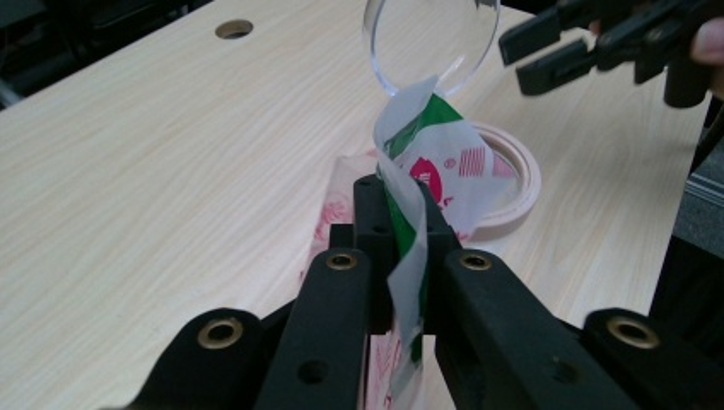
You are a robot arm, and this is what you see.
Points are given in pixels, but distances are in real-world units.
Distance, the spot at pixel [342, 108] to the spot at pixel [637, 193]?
27.8cm
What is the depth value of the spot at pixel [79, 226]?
30.3cm
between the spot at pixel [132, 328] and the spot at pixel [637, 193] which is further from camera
the spot at pixel [637, 193]
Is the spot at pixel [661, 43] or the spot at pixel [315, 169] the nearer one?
the spot at pixel [661, 43]
